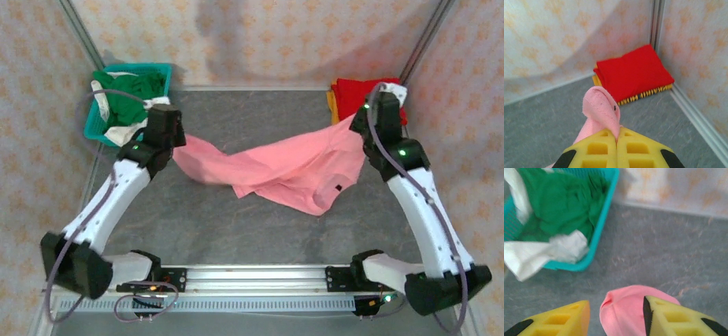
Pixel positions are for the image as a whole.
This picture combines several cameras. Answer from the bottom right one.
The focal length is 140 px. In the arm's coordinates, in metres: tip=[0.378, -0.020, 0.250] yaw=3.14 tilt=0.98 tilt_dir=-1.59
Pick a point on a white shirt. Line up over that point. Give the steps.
White shirt: at (542, 252)
Where the gripper would land: (614, 323)
Offset right in the image ≈ -0.144 m
Offset up in the image ≈ 0.122 m
Image right, in the arm's axes = (cos(yaw), sin(yaw)) = (cos(3.14), sin(3.14)) = (-1.000, 0.002)
Image up, in the arm's axes = (-sin(yaw), cos(yaw)) = (-0.002, -1.000)
Move = offset right × image right + offset up × image up = -0.144 × (-1.000, 0.002) + 0.122 × (-0.002, -1.000) = (0.144, -0.122) m
Target = tip + move = (0.378, -0.020) + (0.144, -0.122) = (0.522, -0.142) m
Length of the move = √(0.144² + (-0.122)²) = 0.189 m
Lined up to begin with (within 0.02 m)? 0.189 ≥ 0.02, so no
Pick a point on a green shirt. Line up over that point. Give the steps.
Green shirt: at (556, 203)
Where the gripper would land: (614, 323)
Offset right in the image ≈ -0.166 m
Offset up in the image ≈ 0.304 m
Image right, in the arm's axes = (cos(yaw), sin(yaw)) = (cos(3.14), sin(3.14)) = (-1.000, 0.002)
Image up, in the arm's axes = (-sin(yaw), cos(yaw)) = (-0.002, -1.000)
Move = offset right × image right + offset up × image up = -0.166 × (-1.000, 0.002) + 0.304 × (-0.002, -1.000) = (0.165, -0.304) m
Target = tip + move = (0.378, -0.020) + (0.165, -0.304) = (0.543, -0.324) m
Length of the move = √(0.165² + (-0.304)²) = 0.346 m
Lined up to begin with (within 0.02 m)? 0.346 ≥ 0.02, so no
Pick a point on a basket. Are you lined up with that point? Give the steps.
Basket: at (605, 210)
Where the gripper would land: (614, 323)
Offset right in the image ≈ -0.021 m
Offset up in the image ≈ 0.235 m
Image right, in the arm's axes = (cos(yaw), sin(yaw)) = (cos(3.14), sin(3.14)) = (-1.000, 0.002)
Image up, in the arm's axes = (-sin(yaw), cos(yaw)) = (-0.002, -1.000)
Move = offset right × image right + offset up × image up = -0.021 × (-1.000, 0.002) + 0.235 × (-0.002, -1.000) = (0.021, -0.235) m
Target = tip + move = (0.378, -0.020) + (0.021, -0.235) = (0.399, -0.255) m
Length of the move = √(0.021² + (-0.235)²) = 0.236 m
Lined up (within 0.02 m)? 0.236 ≥ 0.02, so no
